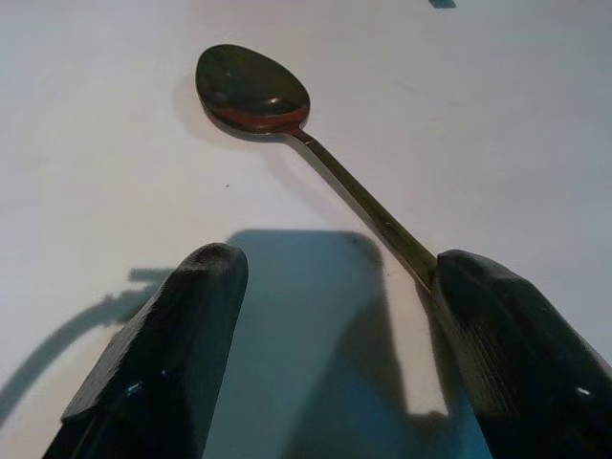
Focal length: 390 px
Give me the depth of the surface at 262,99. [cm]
about 16.3 cm
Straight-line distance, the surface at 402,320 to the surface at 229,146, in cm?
about 9.5 cm
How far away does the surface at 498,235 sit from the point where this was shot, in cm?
about 12.5 cm
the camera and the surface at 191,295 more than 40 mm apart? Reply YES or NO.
YES
